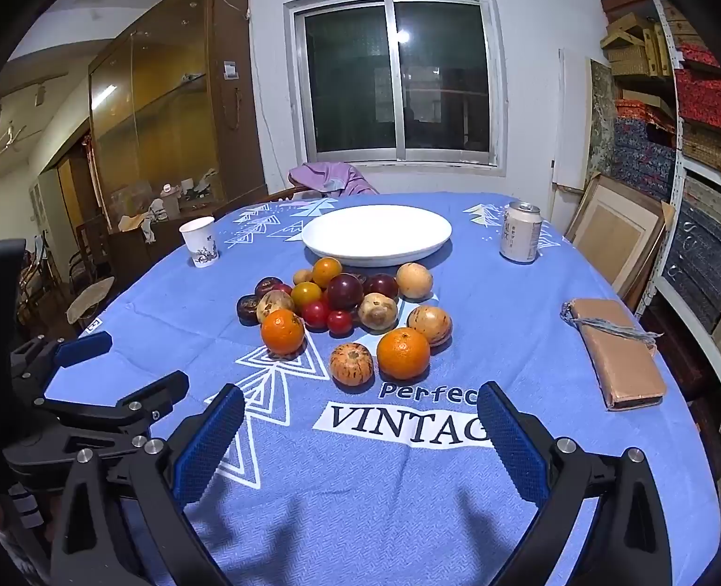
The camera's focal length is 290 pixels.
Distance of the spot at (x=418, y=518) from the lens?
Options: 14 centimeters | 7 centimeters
14 centimeters
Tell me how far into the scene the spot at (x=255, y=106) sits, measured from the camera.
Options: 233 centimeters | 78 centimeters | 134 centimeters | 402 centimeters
134 centimeters
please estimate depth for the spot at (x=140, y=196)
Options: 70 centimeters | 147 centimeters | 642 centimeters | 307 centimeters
147 centimeters
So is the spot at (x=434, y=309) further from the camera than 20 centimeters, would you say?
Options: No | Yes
Yes
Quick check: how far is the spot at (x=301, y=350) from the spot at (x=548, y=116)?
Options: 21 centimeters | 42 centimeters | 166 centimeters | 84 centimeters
166 centimeters
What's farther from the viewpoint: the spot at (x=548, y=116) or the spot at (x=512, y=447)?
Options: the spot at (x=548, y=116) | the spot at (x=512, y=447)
the spot at (x=548, y=116)
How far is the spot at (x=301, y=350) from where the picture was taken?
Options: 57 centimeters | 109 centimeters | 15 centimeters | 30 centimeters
30 centimeters
